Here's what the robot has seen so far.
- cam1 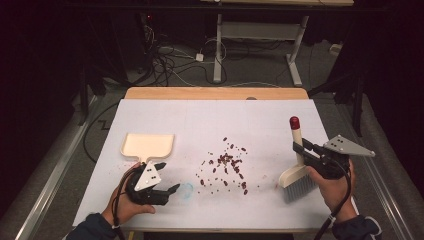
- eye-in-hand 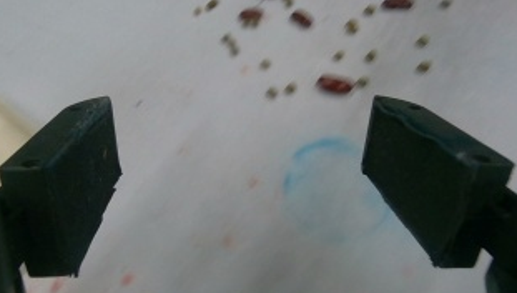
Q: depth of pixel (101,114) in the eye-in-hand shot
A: 95 millimeters
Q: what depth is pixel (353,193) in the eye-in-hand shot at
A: 161 millimeters
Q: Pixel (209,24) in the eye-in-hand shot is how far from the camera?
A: 231 millimeters
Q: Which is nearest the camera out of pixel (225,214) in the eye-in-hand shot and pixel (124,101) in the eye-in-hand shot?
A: Pixel (225,214) in the eye-in-hand shot
